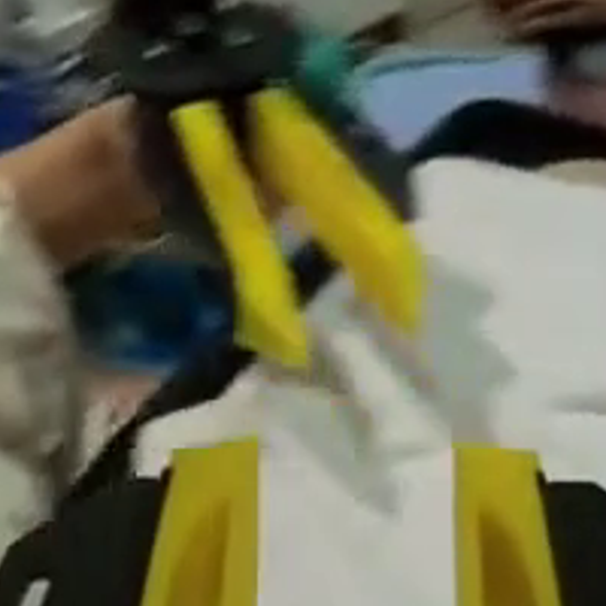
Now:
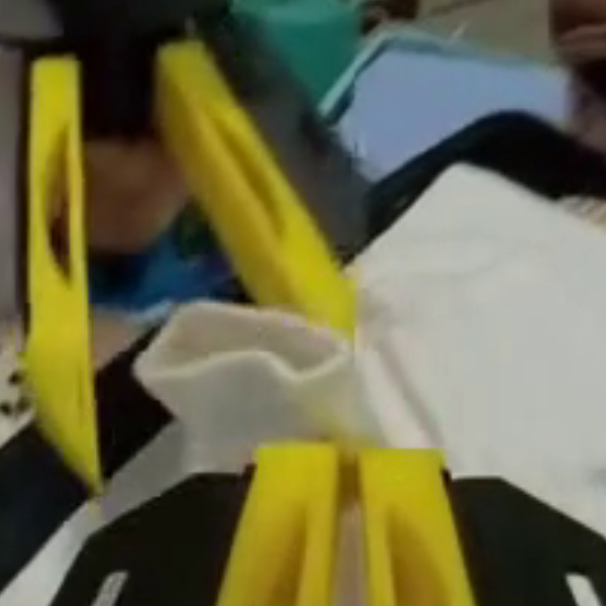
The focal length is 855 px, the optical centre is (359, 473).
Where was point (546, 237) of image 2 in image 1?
[527, 207]
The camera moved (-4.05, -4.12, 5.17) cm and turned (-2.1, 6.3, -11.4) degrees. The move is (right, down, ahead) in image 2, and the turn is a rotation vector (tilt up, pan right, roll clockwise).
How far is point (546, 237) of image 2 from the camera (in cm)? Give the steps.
In image 1: (527, 207)
Lens distortion: too large to triangulate
Depth ≈ 67.7 cm
